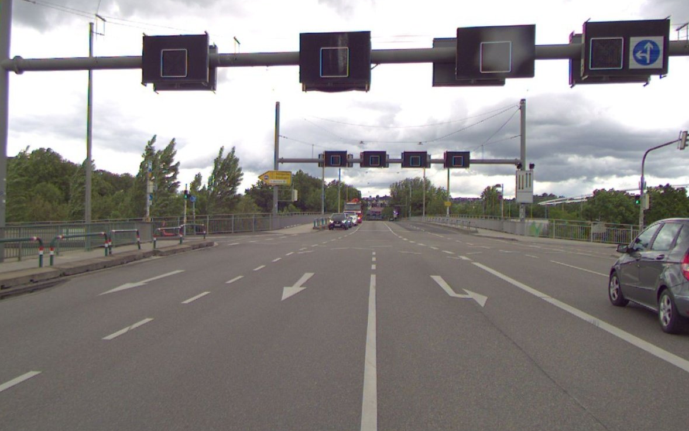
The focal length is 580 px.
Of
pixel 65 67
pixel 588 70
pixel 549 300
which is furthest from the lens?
pixel 65 67

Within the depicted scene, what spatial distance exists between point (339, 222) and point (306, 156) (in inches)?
334

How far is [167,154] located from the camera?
4208 centimetres

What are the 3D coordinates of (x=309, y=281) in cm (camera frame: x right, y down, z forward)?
(-81, 140, 1286)

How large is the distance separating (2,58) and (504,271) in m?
15.2

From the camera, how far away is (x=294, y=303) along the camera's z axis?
9860mm

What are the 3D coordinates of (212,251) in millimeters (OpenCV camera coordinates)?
(-5079, 1318, 21596)

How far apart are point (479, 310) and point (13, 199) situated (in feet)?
143

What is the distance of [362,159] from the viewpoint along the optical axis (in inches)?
1846

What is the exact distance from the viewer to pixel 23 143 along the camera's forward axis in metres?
43.7

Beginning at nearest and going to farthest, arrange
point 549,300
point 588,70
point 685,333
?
point 685,333, point 549,300, point 588,70

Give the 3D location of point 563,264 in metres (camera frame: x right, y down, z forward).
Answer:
(6.84, 1.50, 19.31)

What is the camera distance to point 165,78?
14784 millimetres

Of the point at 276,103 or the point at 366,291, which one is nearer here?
the point at 366,291

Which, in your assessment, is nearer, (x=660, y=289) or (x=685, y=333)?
(x=685, y=333)

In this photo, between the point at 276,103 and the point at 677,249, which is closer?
the point at 677,249

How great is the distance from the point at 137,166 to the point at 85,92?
18275 mm

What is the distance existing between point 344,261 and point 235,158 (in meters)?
26.0

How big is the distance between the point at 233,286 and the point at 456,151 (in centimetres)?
3671

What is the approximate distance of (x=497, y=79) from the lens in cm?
1525

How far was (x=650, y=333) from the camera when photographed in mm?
8199

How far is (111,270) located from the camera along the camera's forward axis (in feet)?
48.3

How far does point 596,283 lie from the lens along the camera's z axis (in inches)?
556
